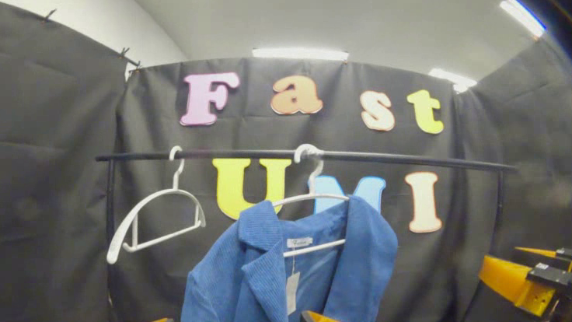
Between the blue jacket seen at (274, 299) and the black rail seen at (399, 158), the distance is 35cm.
Between the spot at (337, 73) and the spot at (115, 137), the distance is 119cm.
Between the spot at (294, 175) and the spot at (188, 253), the distance is 59cm.
Between the spot at (143, 75) and the spot at (140, 134), the distance is 45cm.
Measured from the camera, the farther of the blue jacket seen at (274, 299) and the spot at (115, 137) is the spot at (115, 137).
In camera coordinates, the black rail seen at (399, 158) has a depth of 43cm.
Subtracting the depth of the spot at (188, 253) from that of the spot at (337, 73) gives 32cm.
